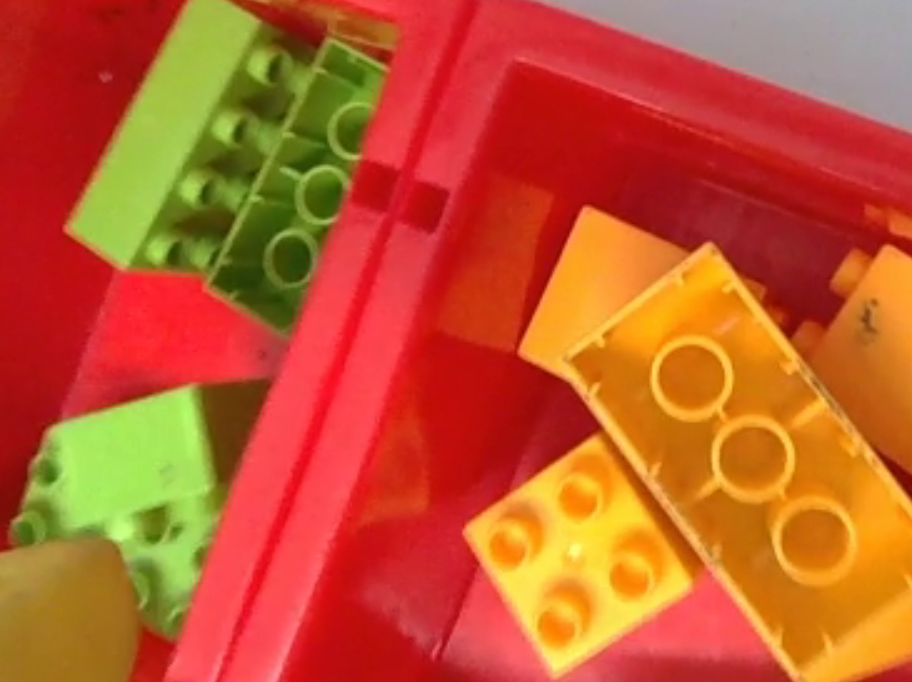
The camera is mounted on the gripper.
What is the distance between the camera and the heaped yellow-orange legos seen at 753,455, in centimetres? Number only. 16.1
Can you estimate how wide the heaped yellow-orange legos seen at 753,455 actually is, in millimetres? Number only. 31
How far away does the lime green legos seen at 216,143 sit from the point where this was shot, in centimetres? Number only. 22.0
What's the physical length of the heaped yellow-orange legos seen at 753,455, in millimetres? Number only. 64
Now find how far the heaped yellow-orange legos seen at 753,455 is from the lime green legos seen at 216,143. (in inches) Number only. 5.5
